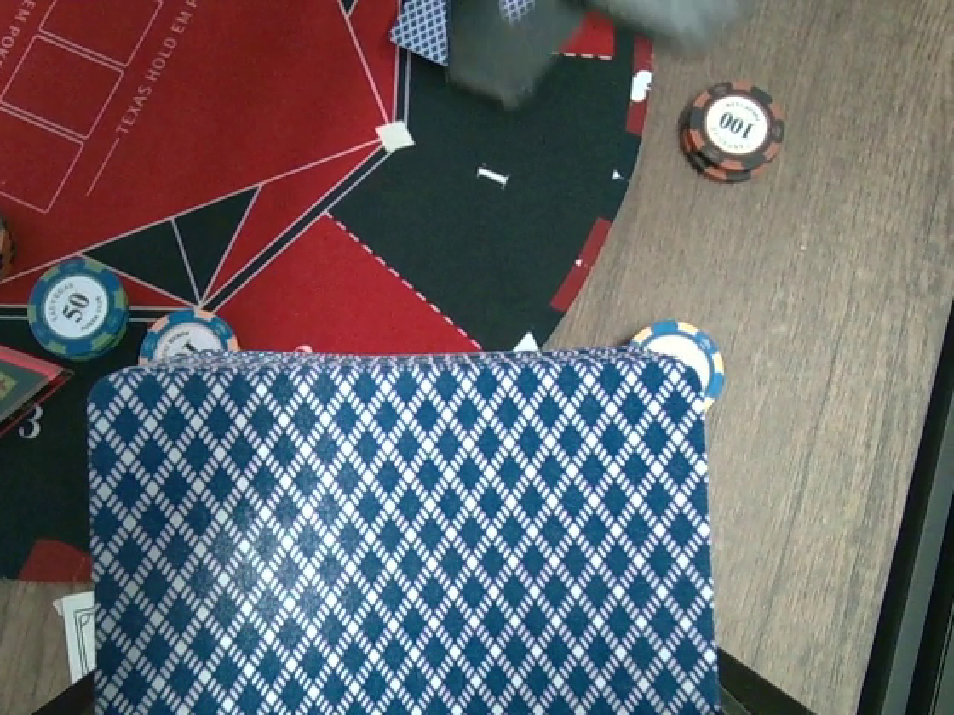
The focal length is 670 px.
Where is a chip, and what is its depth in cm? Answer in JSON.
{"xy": [77, 314], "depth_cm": 26.8}
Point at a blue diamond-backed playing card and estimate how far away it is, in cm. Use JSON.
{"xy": [406, 584], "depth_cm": 6.5}
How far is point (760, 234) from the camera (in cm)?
27.9
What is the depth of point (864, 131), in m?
0.285
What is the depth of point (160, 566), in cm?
6.3
